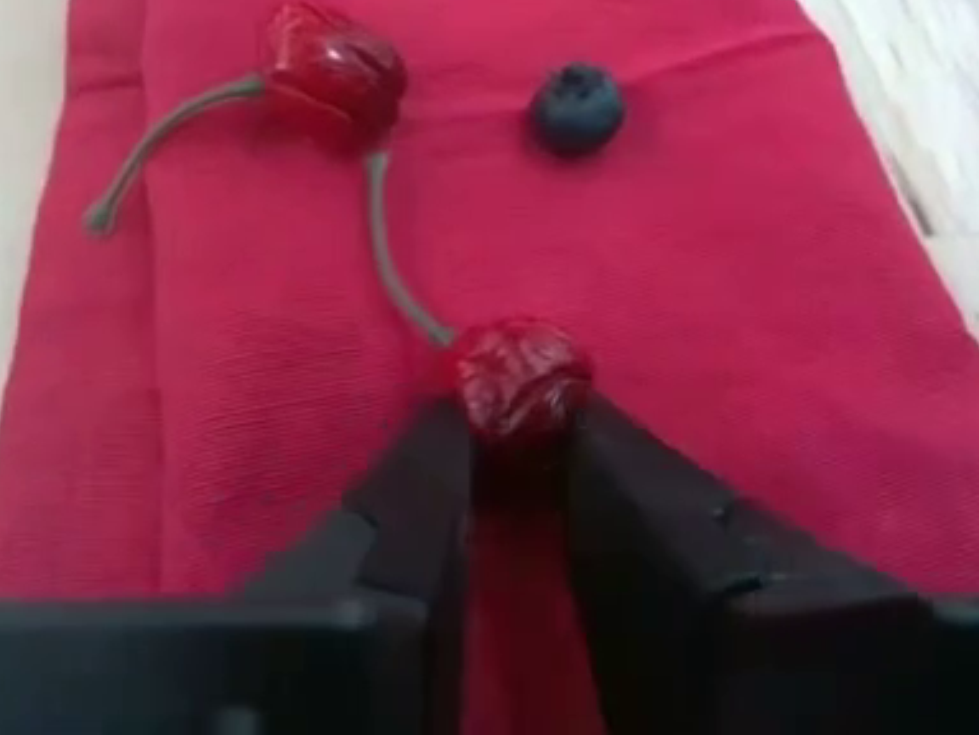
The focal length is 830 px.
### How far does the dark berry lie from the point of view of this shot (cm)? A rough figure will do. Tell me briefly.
Maybe 13 centimeters.

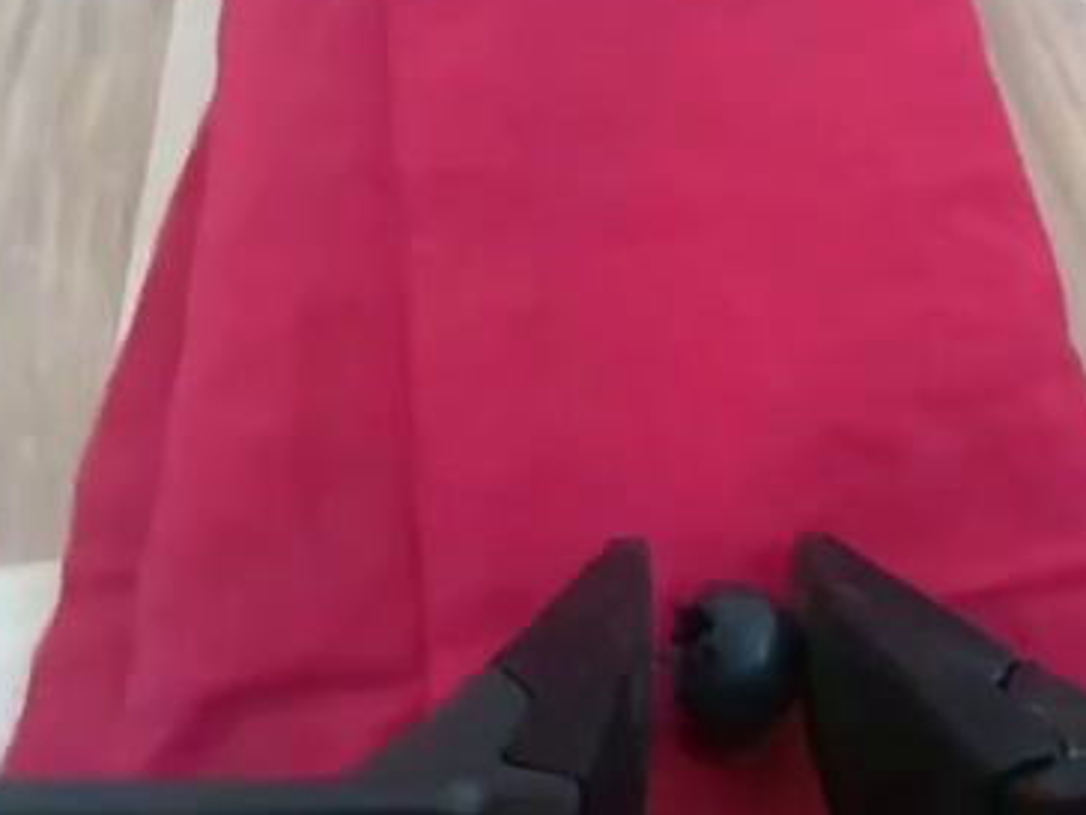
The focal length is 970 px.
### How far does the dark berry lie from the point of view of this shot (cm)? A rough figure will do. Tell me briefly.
Maybe 10 centimeters.

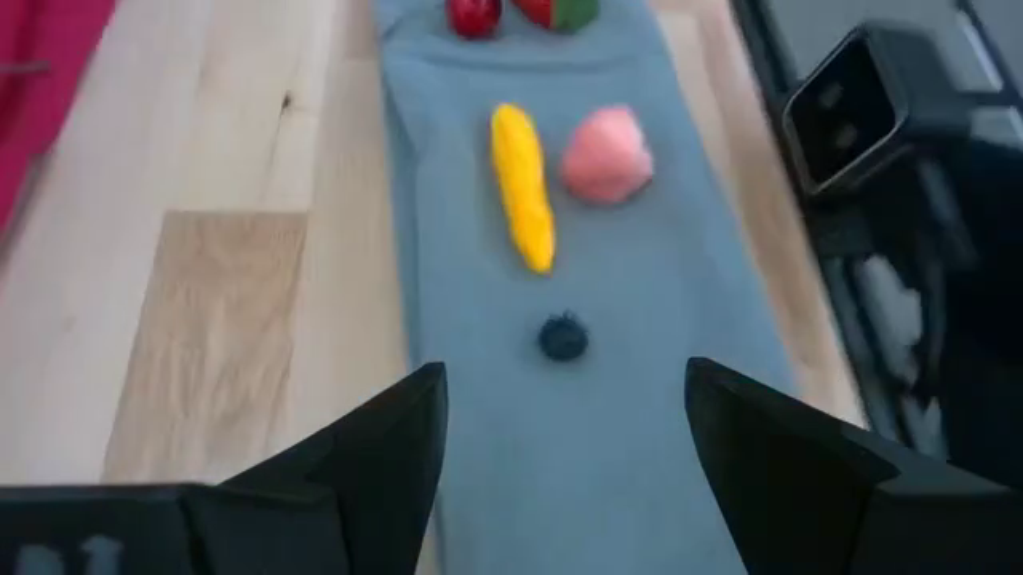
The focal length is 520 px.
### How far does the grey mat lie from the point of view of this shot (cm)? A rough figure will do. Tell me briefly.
Maybe 16 centimeters.

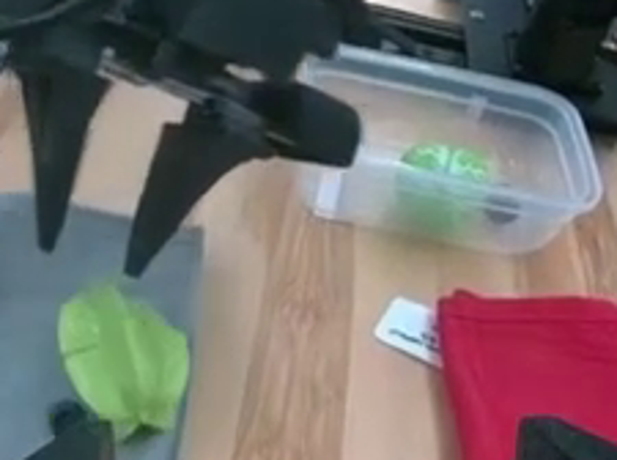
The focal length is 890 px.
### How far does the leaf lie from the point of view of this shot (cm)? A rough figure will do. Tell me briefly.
Maybe 36 centimeters.

